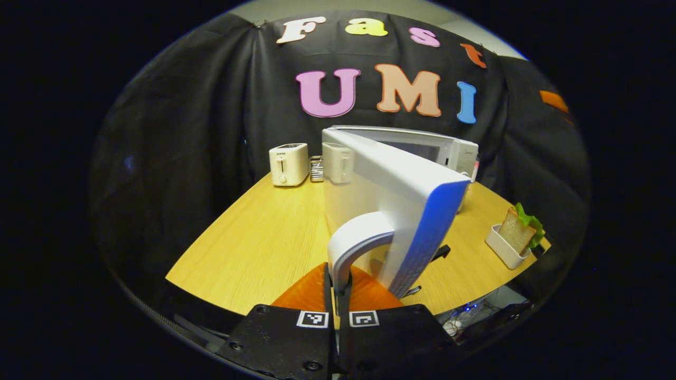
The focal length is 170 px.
From where the picture was taken, the counter located at (264,237) is about 34 centimeters away.
The distance between the lens and the spot at (210,123) is 48 centimeters.
Between the door located at (401,203) and the counter located at (264,237), the distance is 34 centimeters.
